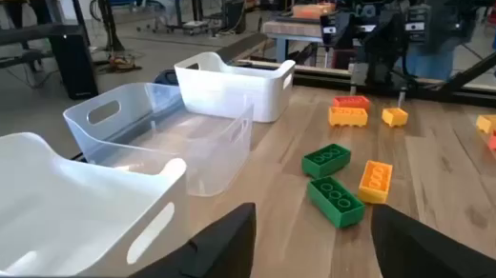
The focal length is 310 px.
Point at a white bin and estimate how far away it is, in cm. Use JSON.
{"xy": [216, 83], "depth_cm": 52.1}
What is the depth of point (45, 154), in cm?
30.6
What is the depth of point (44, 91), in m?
3.063
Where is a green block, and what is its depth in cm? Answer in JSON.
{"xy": [342, 208], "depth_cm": 31.8}
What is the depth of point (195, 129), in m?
0.506
